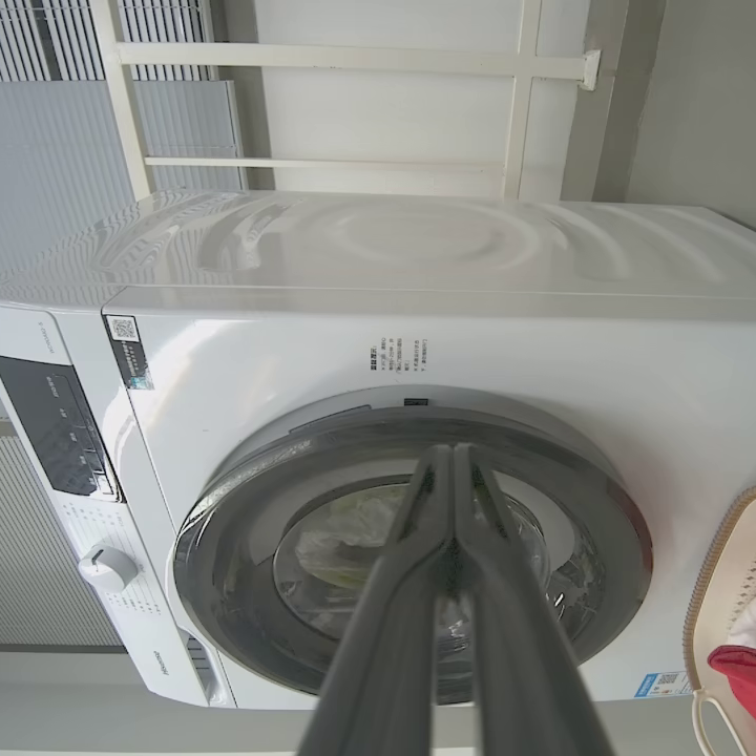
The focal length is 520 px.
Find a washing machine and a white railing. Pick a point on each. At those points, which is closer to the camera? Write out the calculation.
Washing machine: at (257, 339), depth ≈ 38.6 cm
White railing: at (519, 64), depth ≈ 93.7 cm
Comparison: 38.6 < 93.7
Answer: washing machine
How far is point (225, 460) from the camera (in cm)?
44.1
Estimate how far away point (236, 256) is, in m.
0.49
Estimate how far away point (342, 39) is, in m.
0.95
